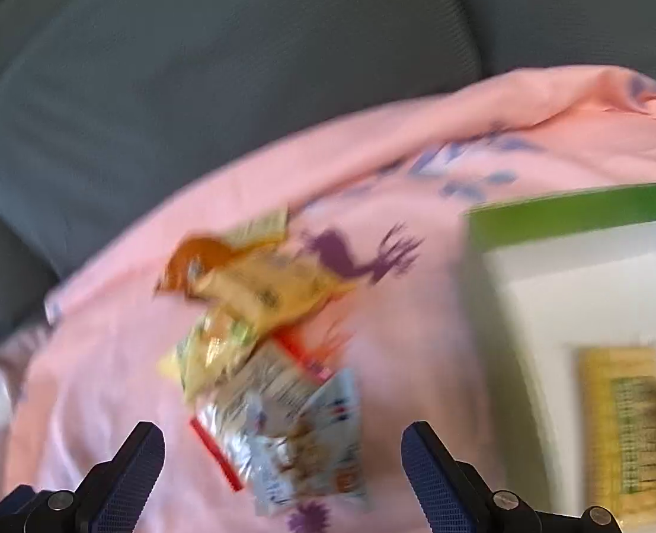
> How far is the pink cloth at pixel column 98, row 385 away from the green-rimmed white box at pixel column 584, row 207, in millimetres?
They're about 437 mm apart.
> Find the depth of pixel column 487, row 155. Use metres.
That's 0.309 m.
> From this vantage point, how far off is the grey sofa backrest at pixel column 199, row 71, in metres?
About 0.315 m.
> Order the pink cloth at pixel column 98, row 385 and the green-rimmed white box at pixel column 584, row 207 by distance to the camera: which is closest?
Closer: the green-rimmed white box
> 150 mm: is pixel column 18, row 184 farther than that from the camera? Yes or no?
Yes
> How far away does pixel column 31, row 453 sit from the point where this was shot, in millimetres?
Roughly 274 mm.
